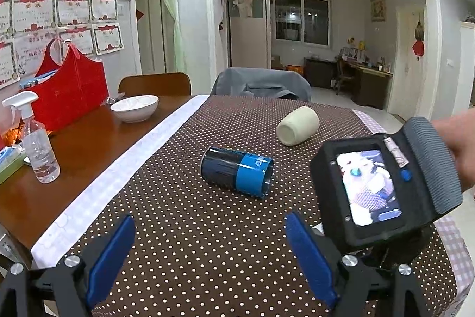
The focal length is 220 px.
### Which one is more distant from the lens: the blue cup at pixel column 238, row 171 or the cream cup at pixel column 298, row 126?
the cream cup

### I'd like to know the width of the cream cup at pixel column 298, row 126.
7.5 centimeters

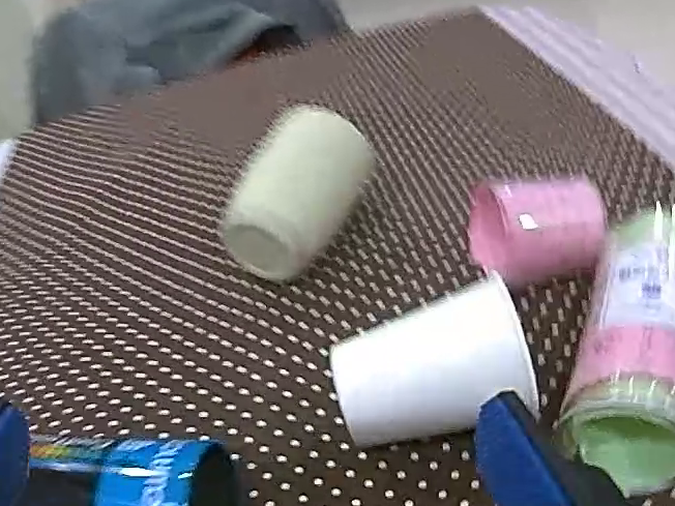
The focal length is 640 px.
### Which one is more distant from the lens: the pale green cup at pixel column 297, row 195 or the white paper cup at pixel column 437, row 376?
the pale green cup

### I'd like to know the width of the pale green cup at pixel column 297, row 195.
7.6 centimeters

